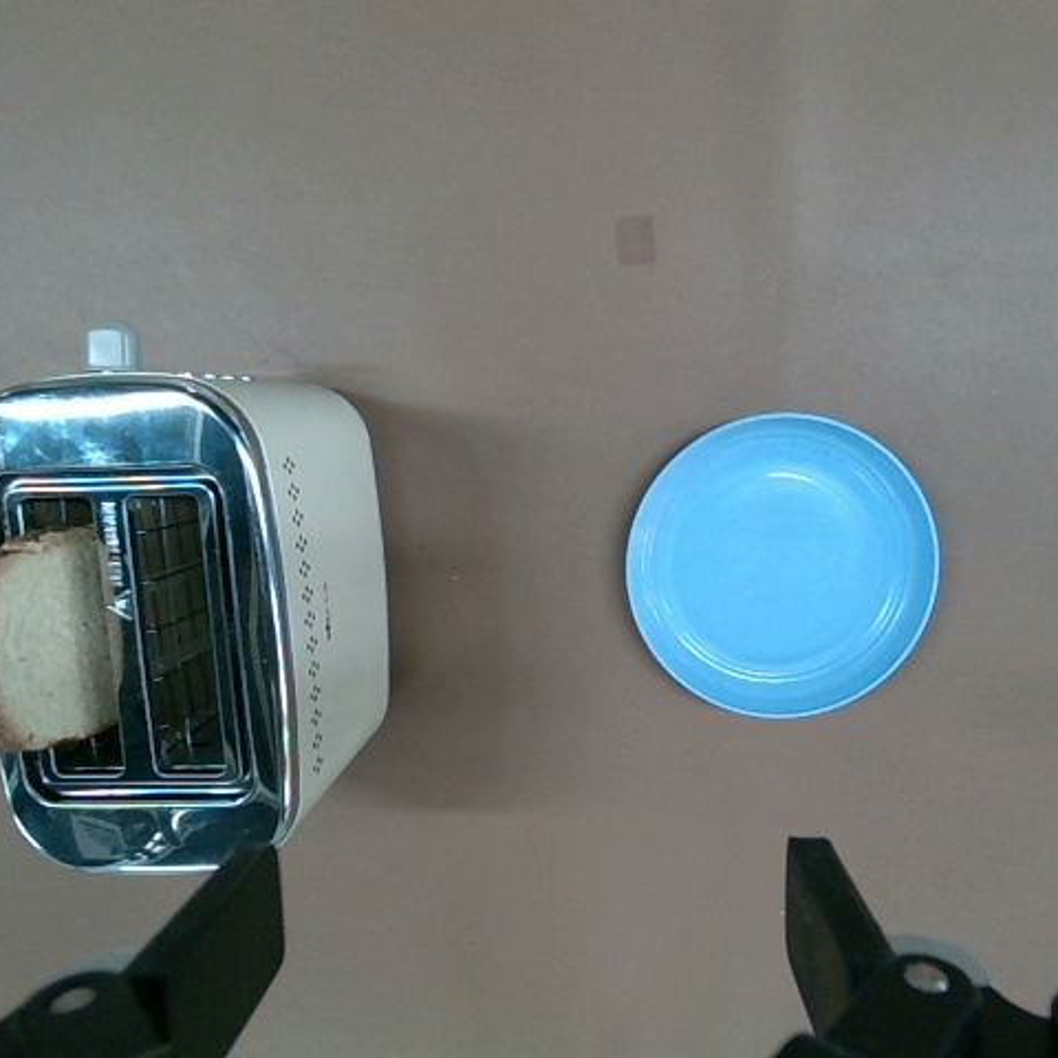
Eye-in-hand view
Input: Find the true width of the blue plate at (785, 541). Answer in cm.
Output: 19.8cm
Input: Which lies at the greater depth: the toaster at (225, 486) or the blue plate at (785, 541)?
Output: the blue plate
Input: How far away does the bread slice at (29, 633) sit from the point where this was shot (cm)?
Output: 38.3cm
